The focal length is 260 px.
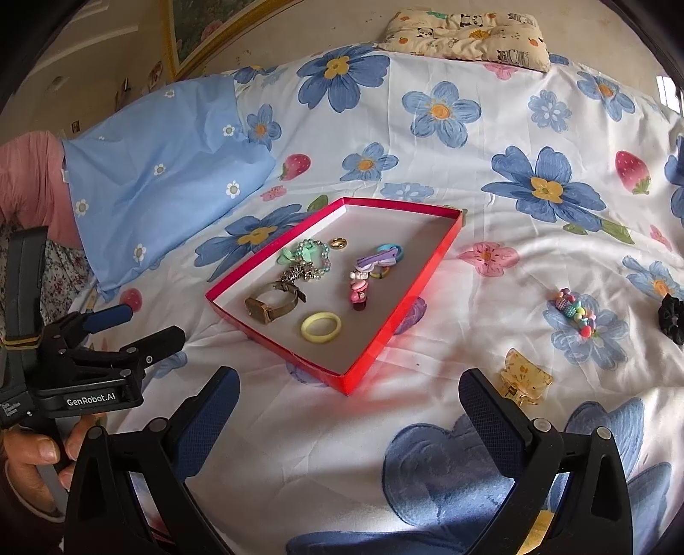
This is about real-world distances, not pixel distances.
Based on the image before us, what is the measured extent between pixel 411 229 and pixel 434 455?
0.987 feet

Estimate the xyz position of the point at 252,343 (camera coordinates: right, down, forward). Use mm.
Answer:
(-95, 51, 248)

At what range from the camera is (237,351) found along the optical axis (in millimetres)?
243

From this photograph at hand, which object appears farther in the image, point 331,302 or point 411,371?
point 331,302

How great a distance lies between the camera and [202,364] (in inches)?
9.20

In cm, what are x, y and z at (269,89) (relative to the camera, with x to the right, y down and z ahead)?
(-24.3, -64.2, 62.2)

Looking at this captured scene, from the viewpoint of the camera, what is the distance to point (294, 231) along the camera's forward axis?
37.7 cm

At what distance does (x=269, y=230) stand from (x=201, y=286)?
177 mm

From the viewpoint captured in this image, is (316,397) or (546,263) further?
(546,263)

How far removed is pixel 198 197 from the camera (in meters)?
0.597

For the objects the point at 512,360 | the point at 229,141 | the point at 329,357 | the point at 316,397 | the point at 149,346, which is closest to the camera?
the point at 149,346

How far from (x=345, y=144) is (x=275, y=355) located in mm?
592

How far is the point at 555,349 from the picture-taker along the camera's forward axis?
17.2 cm

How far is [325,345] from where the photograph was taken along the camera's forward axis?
23.0 cm

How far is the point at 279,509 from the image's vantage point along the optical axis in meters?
0.114

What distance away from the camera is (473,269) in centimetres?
29.2

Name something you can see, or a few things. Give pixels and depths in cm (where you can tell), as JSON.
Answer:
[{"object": "black scrunchie", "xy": [672, 318]}, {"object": "light-blue pillow", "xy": [171, 188], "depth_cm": 57.9}]

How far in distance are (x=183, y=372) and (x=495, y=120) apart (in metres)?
0.717
